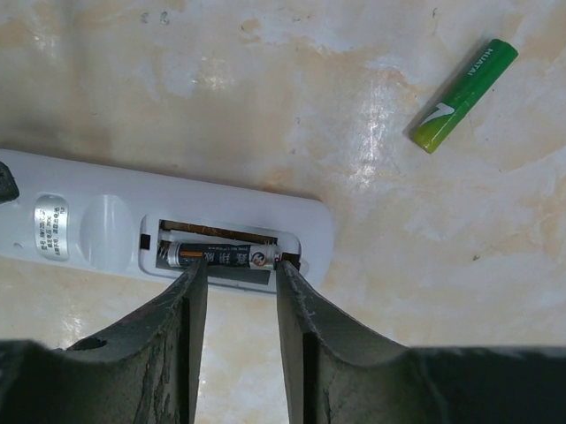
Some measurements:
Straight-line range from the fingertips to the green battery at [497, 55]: 12 cm.
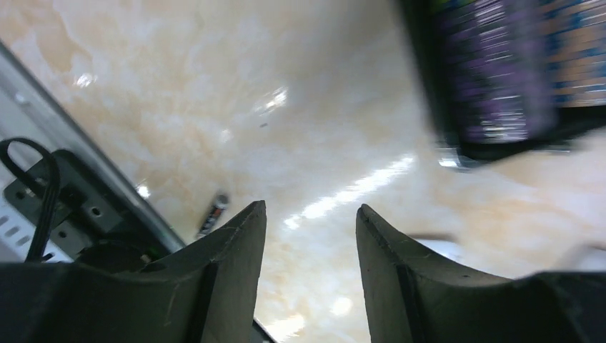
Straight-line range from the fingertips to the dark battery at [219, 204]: 10 cm.
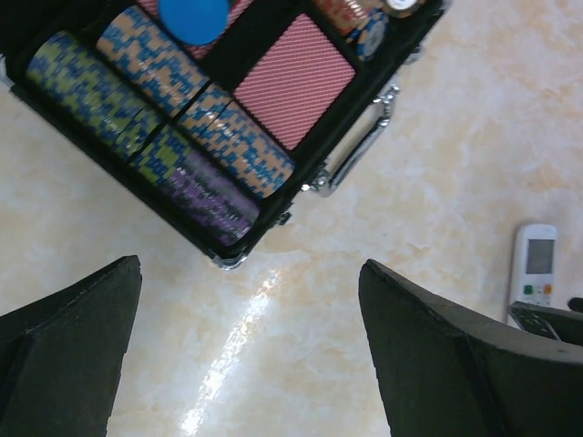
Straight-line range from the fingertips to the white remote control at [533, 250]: 39 cm.
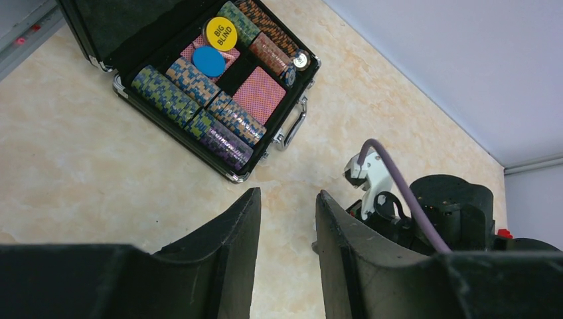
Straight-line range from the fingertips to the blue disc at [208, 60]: 35 cm.
